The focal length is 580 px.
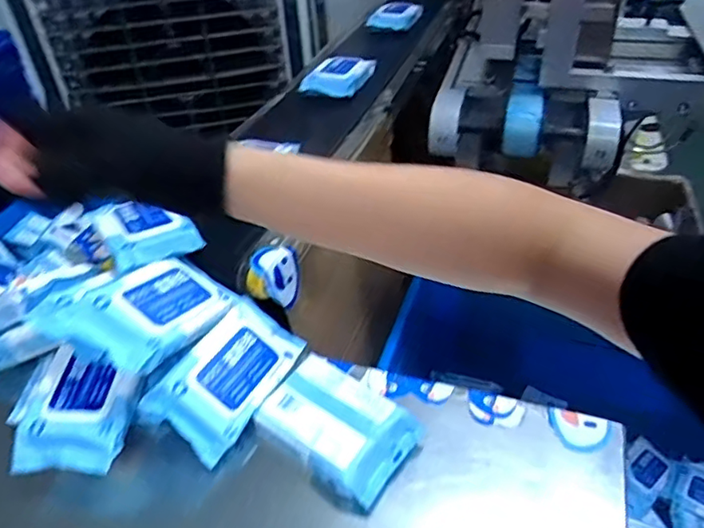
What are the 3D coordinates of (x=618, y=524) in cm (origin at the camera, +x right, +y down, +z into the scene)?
(27.1, 26.6, 58.8)

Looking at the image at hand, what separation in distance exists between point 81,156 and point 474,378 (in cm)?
127.2

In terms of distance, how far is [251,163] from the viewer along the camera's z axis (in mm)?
342

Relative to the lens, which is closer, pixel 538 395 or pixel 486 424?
pixel 486 424

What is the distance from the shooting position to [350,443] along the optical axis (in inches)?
23.09

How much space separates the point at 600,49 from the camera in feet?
2.966

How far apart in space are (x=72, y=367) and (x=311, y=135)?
30.14 inches

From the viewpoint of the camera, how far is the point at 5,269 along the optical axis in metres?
1.515

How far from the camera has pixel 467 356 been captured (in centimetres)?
144.8

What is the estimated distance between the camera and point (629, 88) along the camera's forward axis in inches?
33.36

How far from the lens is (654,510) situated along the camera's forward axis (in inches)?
51.81

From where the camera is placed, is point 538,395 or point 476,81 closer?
point 476,81

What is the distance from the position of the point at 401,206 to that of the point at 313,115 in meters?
0.907

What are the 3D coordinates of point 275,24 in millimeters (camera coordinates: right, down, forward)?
(-200, -629, 1514)

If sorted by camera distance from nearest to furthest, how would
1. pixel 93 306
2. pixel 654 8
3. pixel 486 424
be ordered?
1. pixel 93 306
2. pixel 486 424
3. pixel 654 8

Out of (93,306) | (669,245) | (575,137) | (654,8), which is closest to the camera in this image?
(669,245)

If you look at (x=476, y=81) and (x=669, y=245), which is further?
(x=476, y=81)

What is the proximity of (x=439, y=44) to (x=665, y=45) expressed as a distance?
1126 millimetres

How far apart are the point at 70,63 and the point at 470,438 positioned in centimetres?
141.1

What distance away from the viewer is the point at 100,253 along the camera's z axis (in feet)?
2.604

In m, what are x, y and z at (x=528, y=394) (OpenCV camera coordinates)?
(0.458, 0.338, 1.494)

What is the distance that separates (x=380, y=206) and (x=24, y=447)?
47.2 cm

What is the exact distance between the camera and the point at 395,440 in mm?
601
